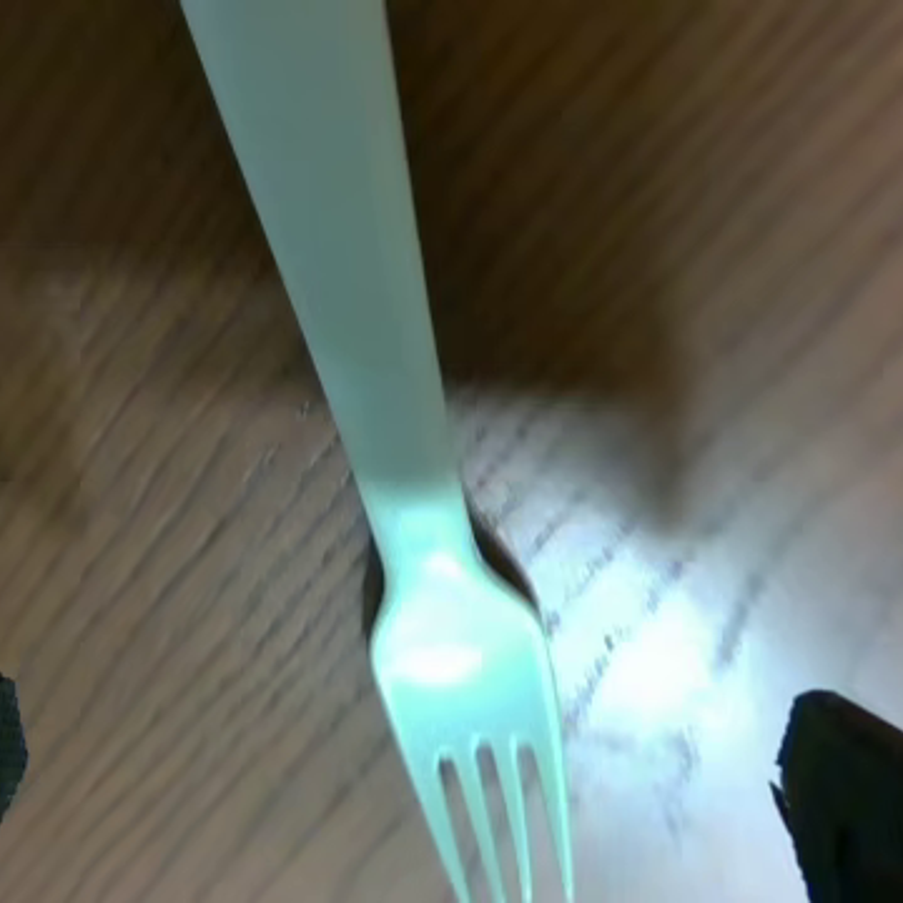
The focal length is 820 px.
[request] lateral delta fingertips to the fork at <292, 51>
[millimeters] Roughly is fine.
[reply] left: 11 millimeters
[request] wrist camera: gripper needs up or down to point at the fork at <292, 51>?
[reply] up
